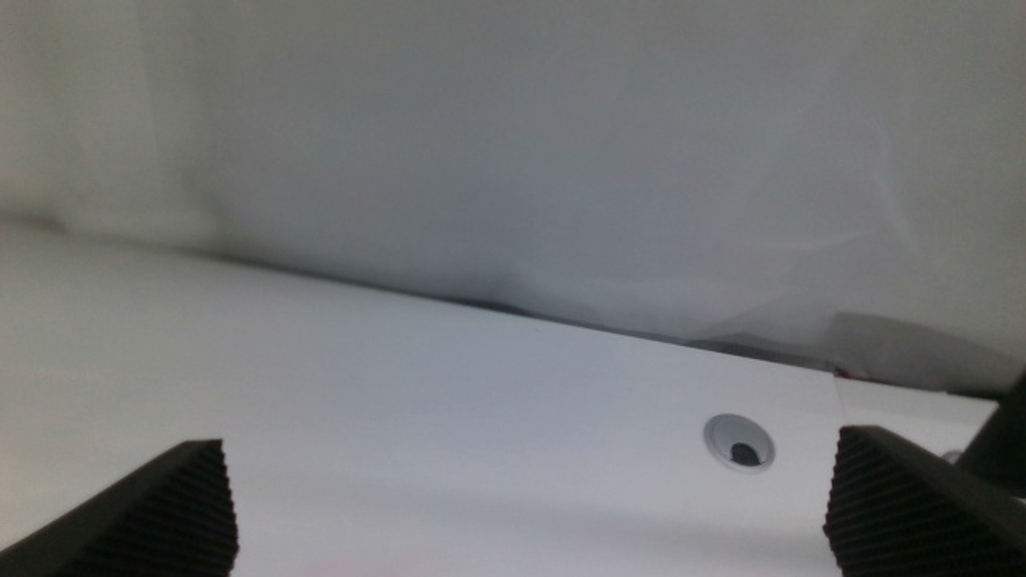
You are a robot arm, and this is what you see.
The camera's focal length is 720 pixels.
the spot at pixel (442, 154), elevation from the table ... 14.3 cm
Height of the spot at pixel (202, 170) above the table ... 9.2 cm
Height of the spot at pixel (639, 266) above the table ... 5.7 cm
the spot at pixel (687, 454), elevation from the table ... 0.0 cm
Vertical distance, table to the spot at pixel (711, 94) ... 22.8 cm
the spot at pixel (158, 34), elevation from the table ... 20.8 cm
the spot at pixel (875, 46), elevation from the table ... 28.0 cm
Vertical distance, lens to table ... 44.4 cm
